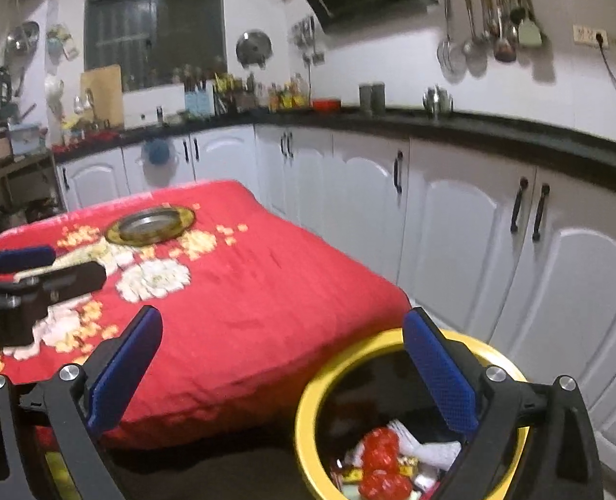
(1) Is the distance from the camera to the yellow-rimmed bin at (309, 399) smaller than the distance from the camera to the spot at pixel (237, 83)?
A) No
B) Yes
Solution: B) Yes
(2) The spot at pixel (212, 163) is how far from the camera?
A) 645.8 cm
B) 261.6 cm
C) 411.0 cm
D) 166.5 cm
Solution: D) 166.5 cm
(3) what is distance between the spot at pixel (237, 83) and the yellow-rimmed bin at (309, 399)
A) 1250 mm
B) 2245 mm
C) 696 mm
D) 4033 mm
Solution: B) 2245 mm
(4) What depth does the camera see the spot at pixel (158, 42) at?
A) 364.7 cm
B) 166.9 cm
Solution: B) 166.9 cm
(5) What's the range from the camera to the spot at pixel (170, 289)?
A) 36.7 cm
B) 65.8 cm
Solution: A) 36.7 cm
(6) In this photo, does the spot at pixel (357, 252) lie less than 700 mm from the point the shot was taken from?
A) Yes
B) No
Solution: B) No
